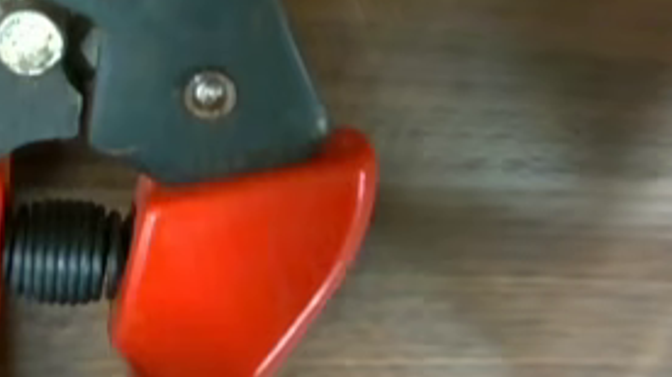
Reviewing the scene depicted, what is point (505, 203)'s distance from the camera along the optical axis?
116mm

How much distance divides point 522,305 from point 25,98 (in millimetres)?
87

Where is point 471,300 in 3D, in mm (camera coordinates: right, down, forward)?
(19, 16, 124)

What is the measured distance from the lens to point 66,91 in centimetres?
6.3

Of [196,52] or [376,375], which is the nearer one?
[196,52]

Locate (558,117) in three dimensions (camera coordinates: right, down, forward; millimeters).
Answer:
(28, -9, 110)

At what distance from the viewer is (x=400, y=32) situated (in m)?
0.098

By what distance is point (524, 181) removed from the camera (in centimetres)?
11.5

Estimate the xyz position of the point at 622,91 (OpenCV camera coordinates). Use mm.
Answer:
(36, -13, 110)

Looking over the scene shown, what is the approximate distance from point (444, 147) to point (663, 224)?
38 mm

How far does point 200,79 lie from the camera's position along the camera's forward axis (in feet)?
0.212

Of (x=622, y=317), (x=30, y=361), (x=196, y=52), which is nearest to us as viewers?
(x=196, y=52)

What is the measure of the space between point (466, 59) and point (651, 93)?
0.088ft

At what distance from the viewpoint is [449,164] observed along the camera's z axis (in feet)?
0.361

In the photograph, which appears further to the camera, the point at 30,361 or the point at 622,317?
the point at 622,317

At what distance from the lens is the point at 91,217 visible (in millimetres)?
72

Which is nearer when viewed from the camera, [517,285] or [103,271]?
[103,271]

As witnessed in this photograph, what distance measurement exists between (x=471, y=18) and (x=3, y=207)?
60 mm

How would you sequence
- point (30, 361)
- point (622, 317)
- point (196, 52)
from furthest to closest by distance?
point (622, 317), point (30, 361), point (196, 52)

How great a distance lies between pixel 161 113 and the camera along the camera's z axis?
0.212ft

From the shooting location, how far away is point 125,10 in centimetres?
6.0
